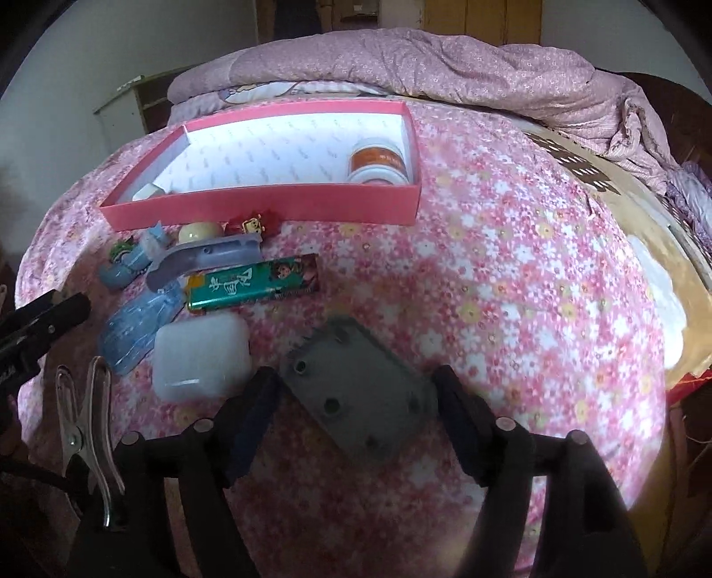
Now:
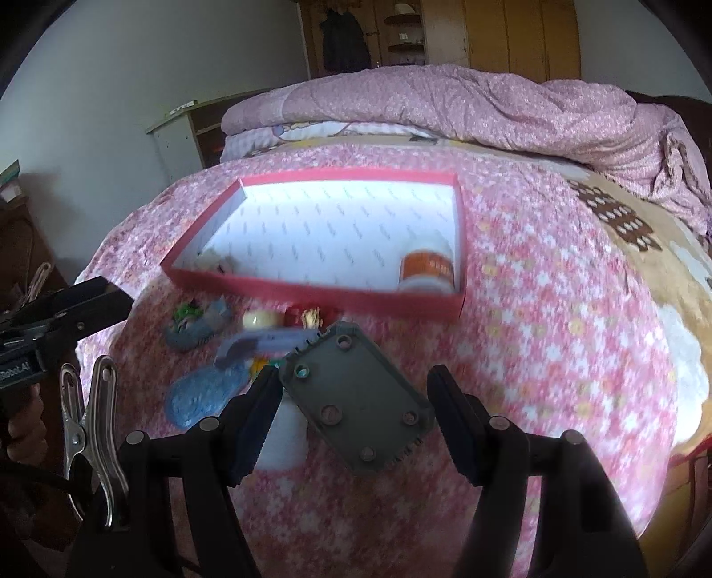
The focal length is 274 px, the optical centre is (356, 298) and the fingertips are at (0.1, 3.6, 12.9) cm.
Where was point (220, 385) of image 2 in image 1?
[153, 308]
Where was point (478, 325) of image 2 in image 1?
[437, 227]
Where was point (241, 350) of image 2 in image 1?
[176, 268]
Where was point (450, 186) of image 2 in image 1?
[398, 114]
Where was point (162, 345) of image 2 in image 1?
[99, 289]
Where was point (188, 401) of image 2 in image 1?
[119, 337]
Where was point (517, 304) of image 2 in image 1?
[477, 210]
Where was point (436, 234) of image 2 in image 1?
[385, 139]
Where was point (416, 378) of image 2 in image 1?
[374, 280]
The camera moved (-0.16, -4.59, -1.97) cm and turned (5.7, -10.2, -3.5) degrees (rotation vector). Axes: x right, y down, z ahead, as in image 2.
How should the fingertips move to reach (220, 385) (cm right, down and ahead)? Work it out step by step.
Match in image 1: (153, 308)
Lens distortion: too large to triangulate
Depth ≈ 16.7 cm
Right of the camera ≈ -9.4 cm
Down from the camera ≈ 6.0 cm
From the fingertips = (right, down, depth) − fingertips = (-9.4, 6.0, 16.7) − (0.1, 3.6, 12.9) = (-9.5, 2.4, 3.8) cm
If I closed now, would that point be between the fingertips? no
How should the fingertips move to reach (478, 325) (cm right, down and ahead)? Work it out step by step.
Match in image 1: (437, 227)
Lens distortion: too large to triangulate
Depth ≈ 18.3 cm
Right of the camera ≈ 8.8 cm
Down from the camera ≈ 1.9 cm
From the fingertips = (right, down, depth) − fingertips = (8.8, 1.9, 18.3) − (0.1, 3.6, 12.9) = (8.7, -1.7, 5.4) cm
If I closed now, would that point be between the fingertips? no
